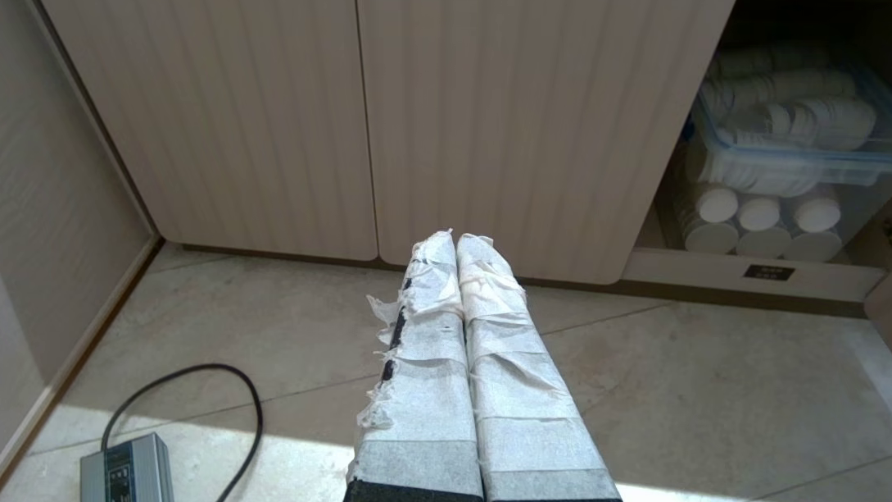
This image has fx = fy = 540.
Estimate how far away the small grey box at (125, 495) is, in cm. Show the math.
True size ≈ 11.5 cm
Edges: (81, 497), (172, 493)
Size in pixels = √((172 − 81)² + (497 − 493)²) = 91 px
Depth = focal length × true size / size in pixels = 540 × 11.5 / 91 = 68.2 cm
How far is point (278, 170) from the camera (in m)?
0.848
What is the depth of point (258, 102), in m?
0.756
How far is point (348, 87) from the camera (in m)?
0.716
